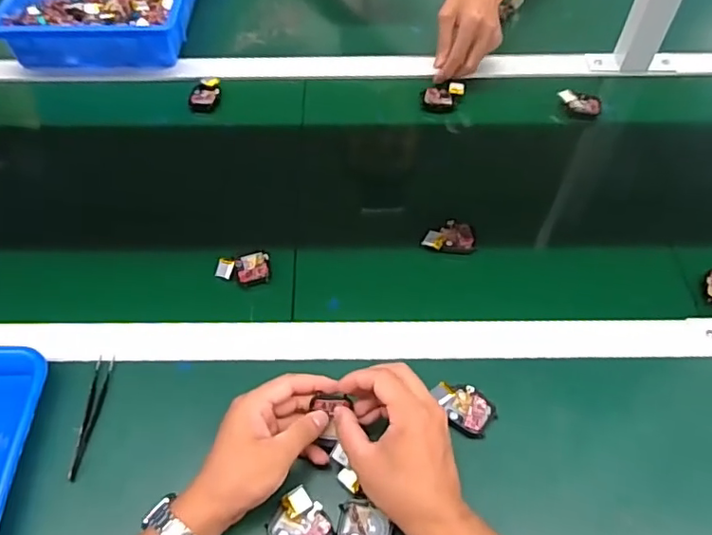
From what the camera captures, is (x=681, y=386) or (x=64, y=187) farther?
(x=64, y=187)

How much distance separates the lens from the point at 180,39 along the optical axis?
2.596 feet

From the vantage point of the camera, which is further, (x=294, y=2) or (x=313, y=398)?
(x=294, y=2)

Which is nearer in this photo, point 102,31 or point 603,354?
point 603,354

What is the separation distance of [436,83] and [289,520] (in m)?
0.58

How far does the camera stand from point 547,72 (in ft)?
2.59

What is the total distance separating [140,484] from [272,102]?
0.49 metres

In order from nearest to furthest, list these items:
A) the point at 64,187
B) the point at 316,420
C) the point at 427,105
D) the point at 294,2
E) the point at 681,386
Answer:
the point at 316,420
the point at 681,386
the point at 427,105
the point at 294,2
the point at 64,187

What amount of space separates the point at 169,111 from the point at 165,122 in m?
0.02

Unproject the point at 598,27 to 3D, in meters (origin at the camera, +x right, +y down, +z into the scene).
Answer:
(0.340, -0.332, 0.821)

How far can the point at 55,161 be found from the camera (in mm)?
1029

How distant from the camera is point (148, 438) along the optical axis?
491mm

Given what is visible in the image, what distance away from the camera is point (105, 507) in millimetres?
457

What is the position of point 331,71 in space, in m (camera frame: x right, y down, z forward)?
(-0.035, -0.265, 0.797)

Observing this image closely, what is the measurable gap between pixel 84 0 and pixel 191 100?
286mm

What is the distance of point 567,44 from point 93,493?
83.9 cm

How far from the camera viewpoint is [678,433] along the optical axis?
19.16 inches

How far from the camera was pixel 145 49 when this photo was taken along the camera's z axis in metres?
0.77

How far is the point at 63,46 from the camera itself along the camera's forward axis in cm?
77.2

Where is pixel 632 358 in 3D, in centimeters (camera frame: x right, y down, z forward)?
(26.1, 8.7, 52.8)

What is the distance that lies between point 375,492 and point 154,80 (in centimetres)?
63.8

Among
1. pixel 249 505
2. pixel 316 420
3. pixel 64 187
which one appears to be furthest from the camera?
pixel 64 187

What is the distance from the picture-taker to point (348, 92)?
2.542 ft
